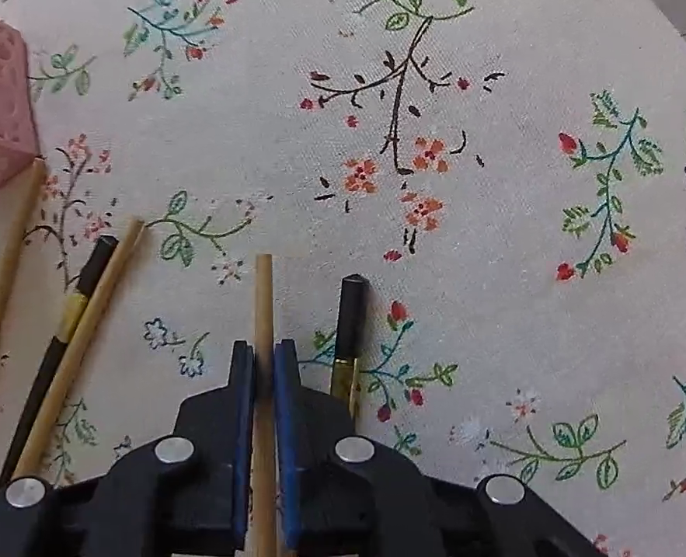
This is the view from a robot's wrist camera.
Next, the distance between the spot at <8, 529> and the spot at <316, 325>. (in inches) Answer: Roughly 3.7 inches
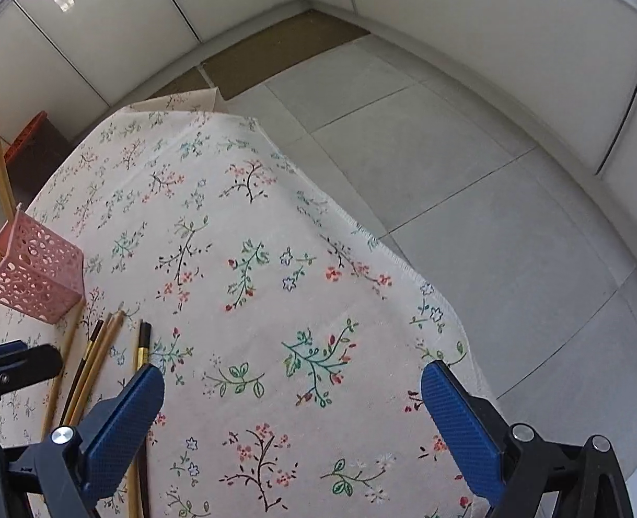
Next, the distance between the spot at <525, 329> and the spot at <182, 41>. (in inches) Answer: Roughly 49.2 inches
